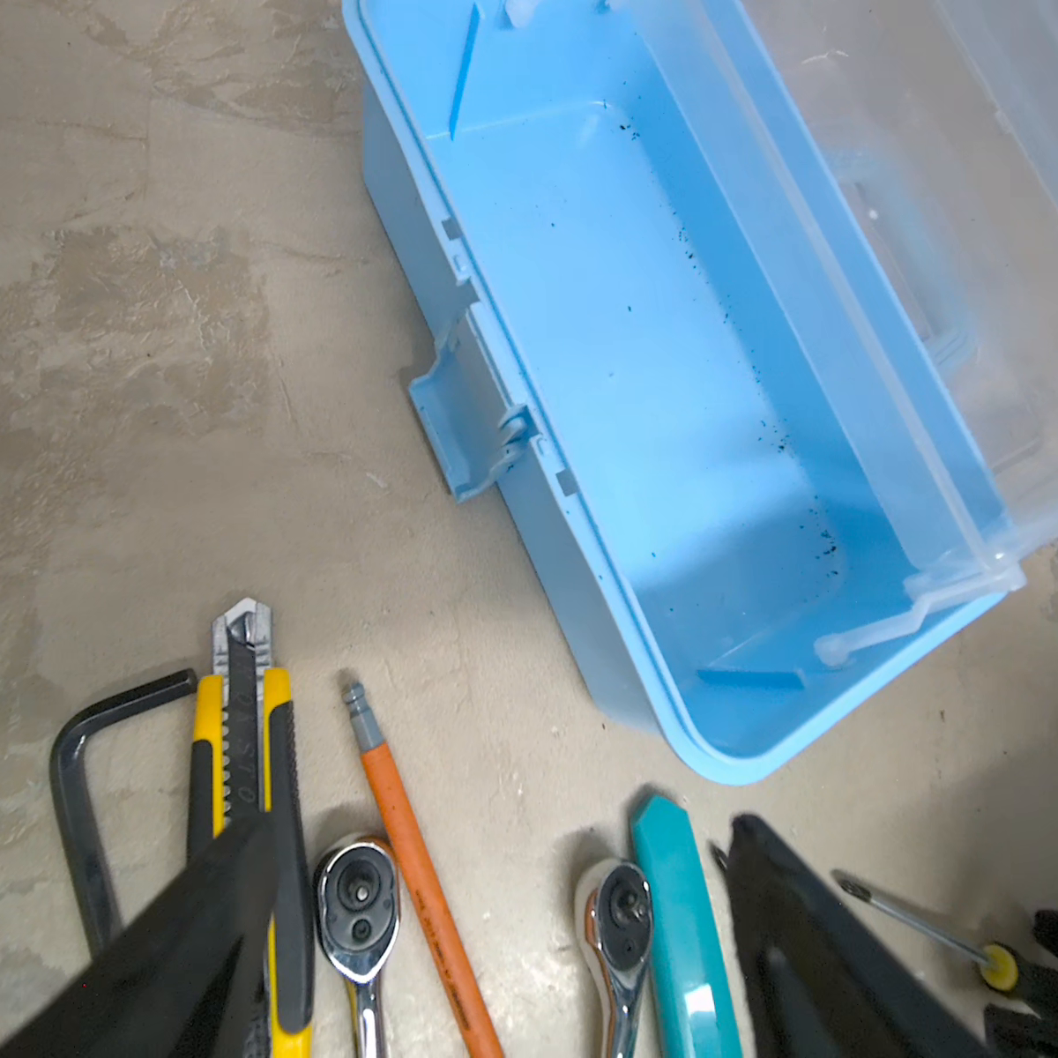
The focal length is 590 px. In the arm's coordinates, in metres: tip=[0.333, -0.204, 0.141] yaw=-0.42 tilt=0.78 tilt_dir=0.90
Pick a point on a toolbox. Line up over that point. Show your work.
Toolbox: at (875, 284)
Spot straight below the gripper: (408, 768)
Offset right in the image: about 0.158 m
Offset up in the image: about 0.158 m
Image right, in the arm's axes = (cos(yaw), sin(yaw)) = (cos(-0.42), sin(-0.42)) = (0.913, -0.408)
Image up, in the arm's axes = (-sin(yaw), cos(yaw)) = (0.408, 0.913)
Move = offset right * image right + offset up * image up = 0.158 * (0.913, -0.408) + 0.158 * (0.408, 0.913) = (0.209, 0.080) m
Goal = tip + move = (0.333, -0.204) + (0.209, 0.080) = (0.542, -0.124) m
Distance to move = sqrt(0.209^2 + 0.080^2) = 0.224 m
Lined up to begin with (within 0.02 m)? 0.224 >= 0.02, so no
